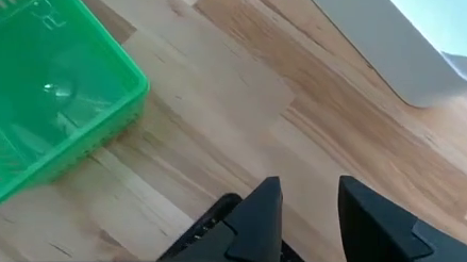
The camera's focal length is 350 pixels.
Looking at the image, does the green basket at (x=42, y=86) sit to the right of the end effector?
Answer: no
How far ahead along the tool axis is the green basket at (x=42, y=86) from the TCP? Roughly is fine.
Answer: 6 in
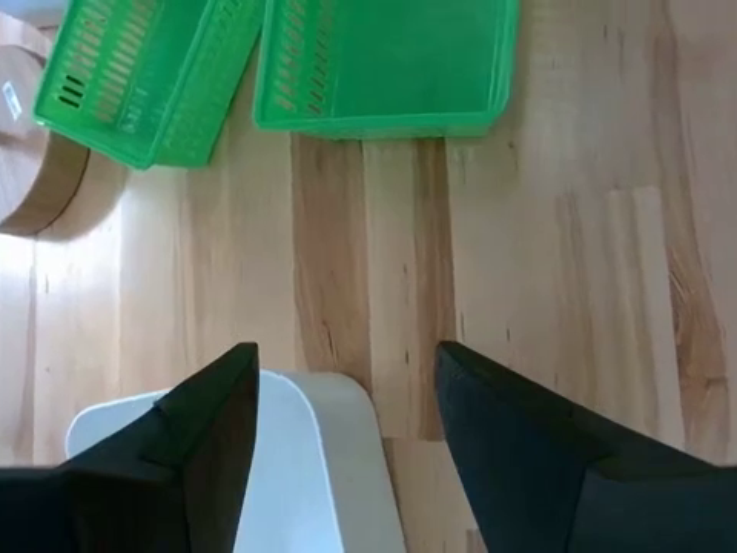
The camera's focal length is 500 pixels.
Looking at the image, does the green basket at (x=148, y=59) sit to the right of the end effector?
Answer: no
How far ahead along the tool axis is the green basket at (x=148, y=59) from the TCP? Roughly is fine.
Answer: 11 in
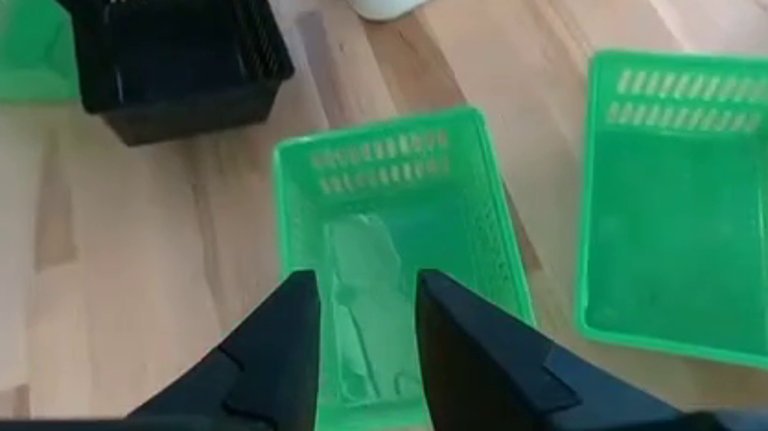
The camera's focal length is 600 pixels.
Looking at the image, does the black basket at (x=199, y=61) sit to the right of the end effector?
Answer: no
How far ahead along the tool axis is the green basket at (x=722, y=267) from the TCP? Roughly is fine.
Answer: 7 in
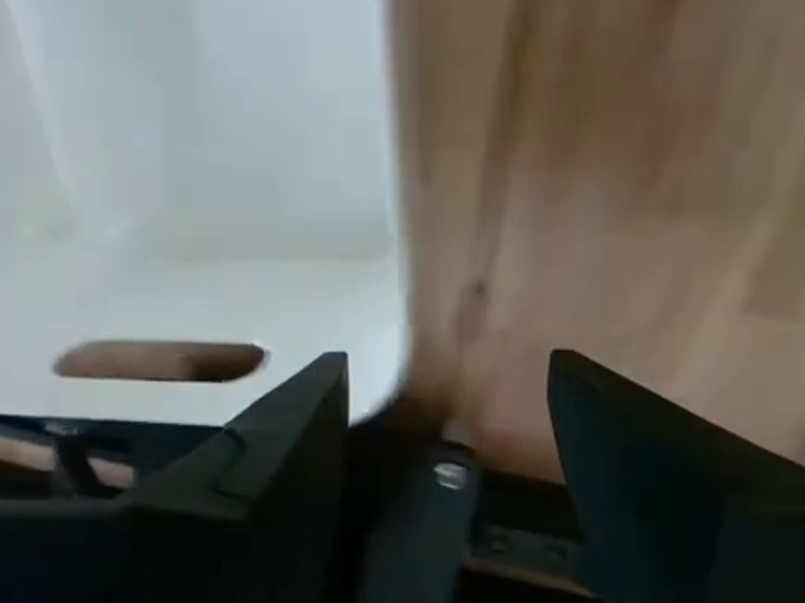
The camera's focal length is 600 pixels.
Looking at the image, does the white plastic tray at (x=123, y=105) sit to the right of the end effector?
Answer: no
How far ahead along the tool axis is the white plastic tray at (x=123, y=105) from the TCP? Roughly is fine.
Answer: 4 in
